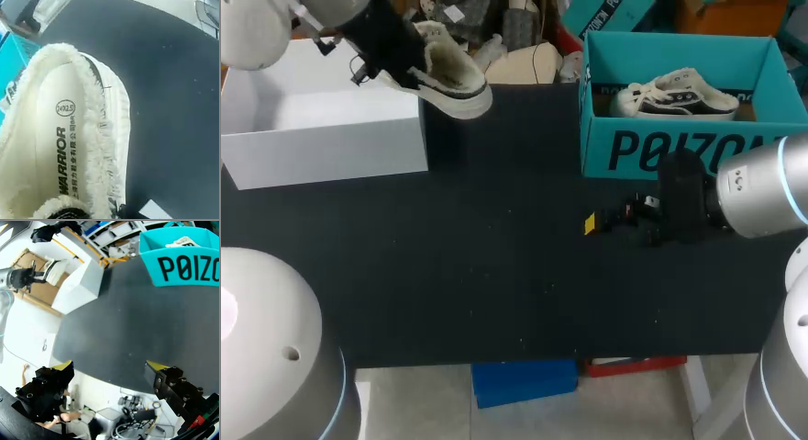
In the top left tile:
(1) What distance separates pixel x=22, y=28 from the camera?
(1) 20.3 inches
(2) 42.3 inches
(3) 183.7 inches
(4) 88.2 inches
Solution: (2) 42.3 inches
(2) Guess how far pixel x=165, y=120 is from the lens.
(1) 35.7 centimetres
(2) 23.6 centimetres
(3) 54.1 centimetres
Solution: (1) 35.7 centimetres
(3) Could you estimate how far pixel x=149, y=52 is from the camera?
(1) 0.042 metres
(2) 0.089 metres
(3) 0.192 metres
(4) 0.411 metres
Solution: (4) 0.411 metres
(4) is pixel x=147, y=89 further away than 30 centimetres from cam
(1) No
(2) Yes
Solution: (2) Yes
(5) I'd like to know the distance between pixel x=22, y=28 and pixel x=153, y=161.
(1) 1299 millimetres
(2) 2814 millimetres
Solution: (1) 1299 millimetres
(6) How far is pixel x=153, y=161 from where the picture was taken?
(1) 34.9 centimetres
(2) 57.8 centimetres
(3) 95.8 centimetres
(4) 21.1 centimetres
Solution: (1) 34.9 centimetres
